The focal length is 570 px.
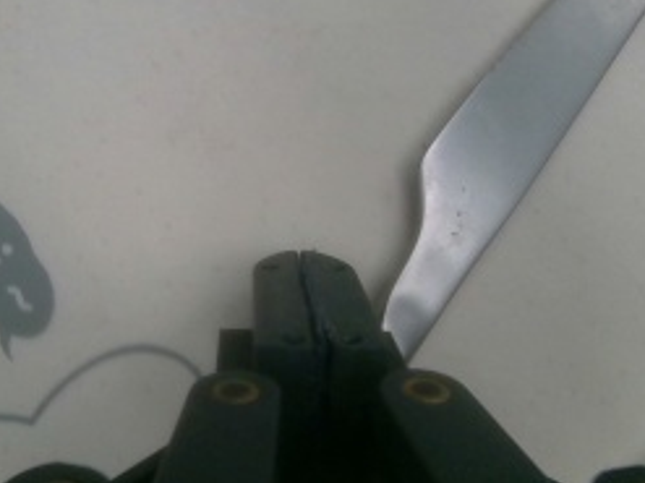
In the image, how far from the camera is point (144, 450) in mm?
104

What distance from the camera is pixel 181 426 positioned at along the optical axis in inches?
2.38

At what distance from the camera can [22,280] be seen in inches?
4.01

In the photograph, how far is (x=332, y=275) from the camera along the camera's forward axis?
89mm

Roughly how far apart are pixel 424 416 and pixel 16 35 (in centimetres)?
10.1

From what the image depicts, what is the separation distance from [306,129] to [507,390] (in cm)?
6.6

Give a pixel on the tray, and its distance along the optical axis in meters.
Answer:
(90, 79), 0.107 meters

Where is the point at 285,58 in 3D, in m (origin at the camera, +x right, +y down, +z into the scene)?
(-0.008, -0.037, 0.116)

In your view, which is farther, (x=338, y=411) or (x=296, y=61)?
(x=296, y=61)

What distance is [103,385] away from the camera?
10.4cm

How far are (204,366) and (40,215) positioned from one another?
0.043m

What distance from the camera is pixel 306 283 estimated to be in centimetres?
8.7

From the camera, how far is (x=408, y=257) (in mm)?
117

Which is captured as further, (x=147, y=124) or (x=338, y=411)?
(x=147, y=124)

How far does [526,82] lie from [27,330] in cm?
11.2

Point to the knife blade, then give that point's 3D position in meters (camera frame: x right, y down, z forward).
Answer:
(507,142), at (0.037, -0.020, 0.122)

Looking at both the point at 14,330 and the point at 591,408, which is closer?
the point at 14,330

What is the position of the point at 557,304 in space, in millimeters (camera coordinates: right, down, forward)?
(47, 13, 123)

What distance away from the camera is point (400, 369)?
7.5 cm
